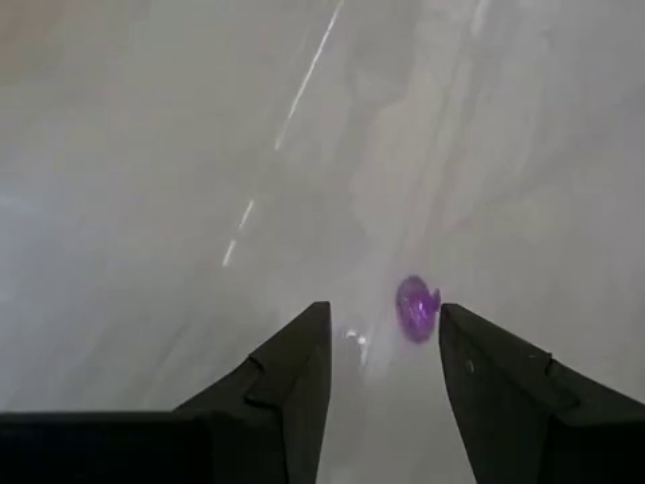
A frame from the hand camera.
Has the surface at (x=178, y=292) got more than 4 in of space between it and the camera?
yes
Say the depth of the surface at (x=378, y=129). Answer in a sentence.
The range from the camera to the surface at (x=378, y=129) is 7.2 in.
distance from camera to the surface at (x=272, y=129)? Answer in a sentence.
The distance between the lens and the surface at (x=272, y=129) is 7.0 in.
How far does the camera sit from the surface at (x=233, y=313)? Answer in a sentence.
The z-distance from the camera to the surface at (x=233, y=313) is 6.1 in.
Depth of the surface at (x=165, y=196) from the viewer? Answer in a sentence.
The surface at (x=165, y=196) has a depth from the camera of 6.4 in.
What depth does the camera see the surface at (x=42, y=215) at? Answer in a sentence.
In camera coordinates, the surface at (x=42, y=215) has a depth of 6.1 in.
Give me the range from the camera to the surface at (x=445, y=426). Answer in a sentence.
Measured from the camera, the surface at (x=445, y=426) is 6.1 in away.
